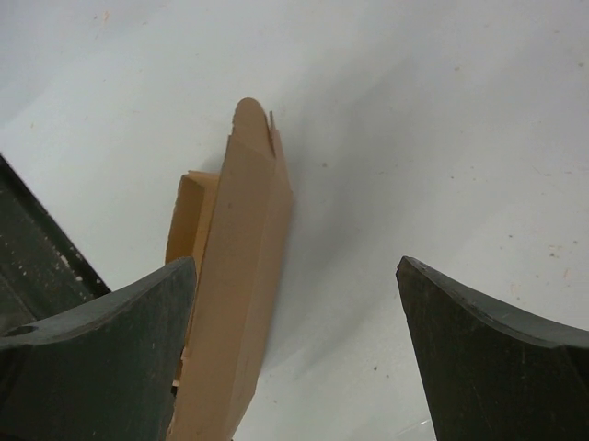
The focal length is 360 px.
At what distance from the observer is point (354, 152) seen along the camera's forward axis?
1.186 ft

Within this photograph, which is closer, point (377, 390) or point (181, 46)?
point (377, 390)

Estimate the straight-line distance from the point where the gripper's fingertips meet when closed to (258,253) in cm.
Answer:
7.6

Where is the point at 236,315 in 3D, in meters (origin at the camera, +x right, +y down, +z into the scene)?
(-0.037, 0.054, 0.210)

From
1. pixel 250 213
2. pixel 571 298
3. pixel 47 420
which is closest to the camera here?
pixel 47 420

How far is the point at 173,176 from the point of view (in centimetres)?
37.6

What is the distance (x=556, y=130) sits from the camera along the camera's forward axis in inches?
13.58

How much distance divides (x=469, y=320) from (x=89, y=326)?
87 mm

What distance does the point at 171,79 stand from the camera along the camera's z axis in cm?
38.7

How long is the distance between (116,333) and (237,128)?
136 mm

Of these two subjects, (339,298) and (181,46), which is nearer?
(339,298)

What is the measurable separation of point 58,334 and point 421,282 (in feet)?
0.334

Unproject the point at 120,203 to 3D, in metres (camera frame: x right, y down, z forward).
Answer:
(-0.189, -0.021, 0.379)

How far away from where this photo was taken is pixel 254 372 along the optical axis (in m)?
0.303

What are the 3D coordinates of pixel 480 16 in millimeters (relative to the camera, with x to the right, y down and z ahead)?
(185, -211, 362)

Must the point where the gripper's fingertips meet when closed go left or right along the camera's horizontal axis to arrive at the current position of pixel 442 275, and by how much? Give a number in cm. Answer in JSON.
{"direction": "right", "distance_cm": 4.7}

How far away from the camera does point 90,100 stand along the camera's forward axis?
0.393 m

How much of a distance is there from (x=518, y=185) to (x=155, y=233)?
0.364 metres

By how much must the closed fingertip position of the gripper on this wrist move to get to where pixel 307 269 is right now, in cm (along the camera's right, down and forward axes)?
(1.0, 2.9, 20.5)

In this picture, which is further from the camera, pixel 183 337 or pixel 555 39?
pixel 555 39

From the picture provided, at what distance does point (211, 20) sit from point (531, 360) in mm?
430

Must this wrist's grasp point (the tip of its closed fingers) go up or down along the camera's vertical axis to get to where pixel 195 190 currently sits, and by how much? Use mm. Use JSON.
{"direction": "up", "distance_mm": 49}

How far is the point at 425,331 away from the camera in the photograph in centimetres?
11.6

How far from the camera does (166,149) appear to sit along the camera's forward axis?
0.380 metres

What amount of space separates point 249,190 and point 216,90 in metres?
0.221

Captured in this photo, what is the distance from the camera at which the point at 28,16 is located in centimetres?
40.7

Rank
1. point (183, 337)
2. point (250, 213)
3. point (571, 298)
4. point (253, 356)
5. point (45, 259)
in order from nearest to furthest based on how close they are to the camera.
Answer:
point (183, 337) < point (250, 213) < point (253, 356) < point (571, 298) < point (45, 259)
